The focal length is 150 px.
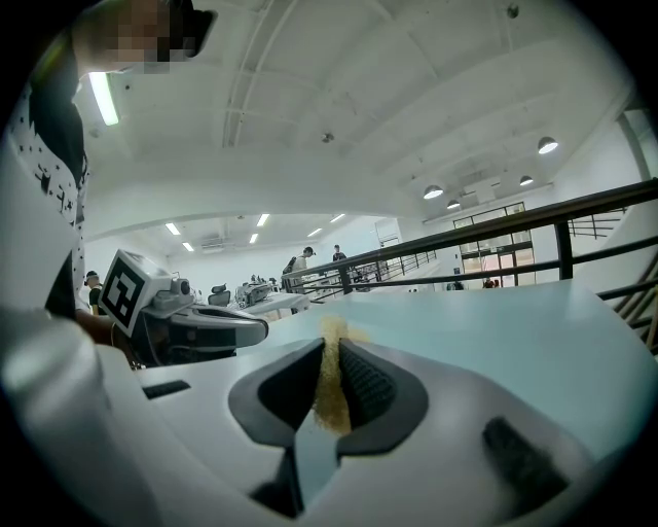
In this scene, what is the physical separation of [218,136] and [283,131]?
1.119 m

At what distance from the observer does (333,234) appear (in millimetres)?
5722

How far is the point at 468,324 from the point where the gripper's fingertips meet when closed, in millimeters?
441

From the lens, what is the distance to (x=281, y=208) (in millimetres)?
2566

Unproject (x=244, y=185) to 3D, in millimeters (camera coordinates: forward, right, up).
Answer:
(2191, -1434, 1279)

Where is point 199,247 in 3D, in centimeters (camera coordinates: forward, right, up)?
(397.1, -409.6, 51.3)

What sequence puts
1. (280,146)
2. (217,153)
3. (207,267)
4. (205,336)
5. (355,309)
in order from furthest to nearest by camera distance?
(207,267)
(280,146)
(217,153)
(355,309)
(205,336)

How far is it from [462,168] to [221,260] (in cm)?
810.9

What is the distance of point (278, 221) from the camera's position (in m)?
5.030

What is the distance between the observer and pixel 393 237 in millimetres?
5143

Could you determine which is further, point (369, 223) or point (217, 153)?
point (369, 223)

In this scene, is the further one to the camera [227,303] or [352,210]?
[352,210]

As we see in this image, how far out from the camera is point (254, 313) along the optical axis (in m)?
1.374

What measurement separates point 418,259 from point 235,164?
6.216 meters

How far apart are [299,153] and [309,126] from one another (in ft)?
1.990

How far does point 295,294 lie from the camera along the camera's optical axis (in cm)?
170.6

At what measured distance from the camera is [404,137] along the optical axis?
9.145 feet

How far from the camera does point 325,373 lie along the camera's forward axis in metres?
0.096

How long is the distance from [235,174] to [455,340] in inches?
120.80

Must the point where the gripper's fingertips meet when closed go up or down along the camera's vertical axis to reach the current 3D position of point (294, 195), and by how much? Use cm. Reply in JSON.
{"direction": "up", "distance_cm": 133.2}

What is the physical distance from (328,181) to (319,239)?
2.647m

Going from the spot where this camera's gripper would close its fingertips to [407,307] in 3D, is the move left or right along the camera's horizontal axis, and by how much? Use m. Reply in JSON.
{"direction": "right", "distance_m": 0.312}

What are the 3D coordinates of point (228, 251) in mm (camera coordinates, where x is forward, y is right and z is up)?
(4433, -3293, 396)

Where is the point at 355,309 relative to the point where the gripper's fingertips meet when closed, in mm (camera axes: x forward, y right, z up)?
(613, 118, -162)

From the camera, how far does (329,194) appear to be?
3.163 metres

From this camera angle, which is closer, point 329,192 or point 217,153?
point 217,153

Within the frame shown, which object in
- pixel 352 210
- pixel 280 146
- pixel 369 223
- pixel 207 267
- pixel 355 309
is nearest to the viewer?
pixel 355 309
